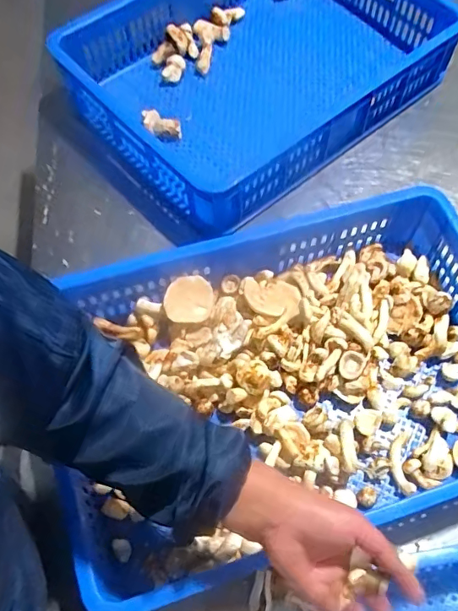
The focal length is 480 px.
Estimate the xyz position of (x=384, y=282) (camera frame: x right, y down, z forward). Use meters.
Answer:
(0.227, -0.028, 0.706)

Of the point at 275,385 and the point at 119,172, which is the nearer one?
the point at 275,385

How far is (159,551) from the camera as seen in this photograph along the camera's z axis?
54.6cm

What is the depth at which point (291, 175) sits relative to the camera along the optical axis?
839 millimetres

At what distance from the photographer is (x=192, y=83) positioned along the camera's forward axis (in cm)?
99.5

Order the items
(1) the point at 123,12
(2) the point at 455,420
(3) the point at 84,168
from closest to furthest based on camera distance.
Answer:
(2) the point at 455,420 < (3) the point at 84,168 < (1) the point at 123,12

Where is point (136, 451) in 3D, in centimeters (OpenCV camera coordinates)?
(-7.3, 11.7, 36.7)

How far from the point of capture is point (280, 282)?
0.705 m

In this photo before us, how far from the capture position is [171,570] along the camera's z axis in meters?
0.513

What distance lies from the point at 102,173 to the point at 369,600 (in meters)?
0.772

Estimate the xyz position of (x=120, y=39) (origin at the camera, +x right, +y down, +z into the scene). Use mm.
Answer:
(-178, -432, 962)

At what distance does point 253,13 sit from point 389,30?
0.262 meters

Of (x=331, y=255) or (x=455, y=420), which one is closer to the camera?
(x=455, y=420)

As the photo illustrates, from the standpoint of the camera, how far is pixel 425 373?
2.170 feet

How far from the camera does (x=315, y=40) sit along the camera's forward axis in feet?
3.419

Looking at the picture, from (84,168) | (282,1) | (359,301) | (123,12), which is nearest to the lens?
(359,301)

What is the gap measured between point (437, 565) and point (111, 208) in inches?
28.11

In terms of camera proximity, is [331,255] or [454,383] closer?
[454,383]

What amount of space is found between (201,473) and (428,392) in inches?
16.14

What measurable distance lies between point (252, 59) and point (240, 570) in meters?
0.923

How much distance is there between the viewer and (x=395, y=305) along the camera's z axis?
2.248ft

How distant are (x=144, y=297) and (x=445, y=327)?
1.403 ft

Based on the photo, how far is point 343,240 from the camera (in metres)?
0.734
